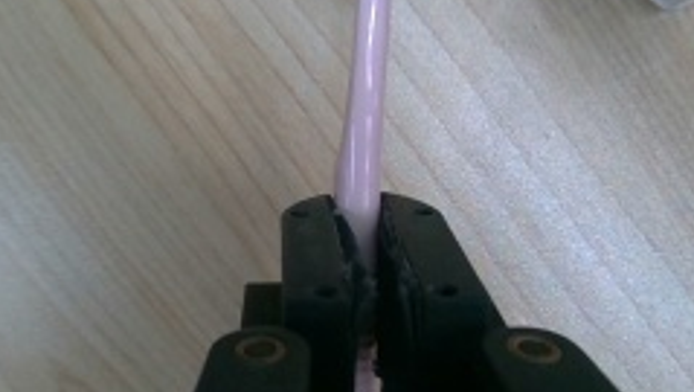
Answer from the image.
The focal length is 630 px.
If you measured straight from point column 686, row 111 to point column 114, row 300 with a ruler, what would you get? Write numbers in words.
Fourteen centimetres.

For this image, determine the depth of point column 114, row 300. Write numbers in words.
Fifteen centimetres.

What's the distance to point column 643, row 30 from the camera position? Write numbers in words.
Fifteen centimetres.

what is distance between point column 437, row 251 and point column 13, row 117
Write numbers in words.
Twelve centimetres.

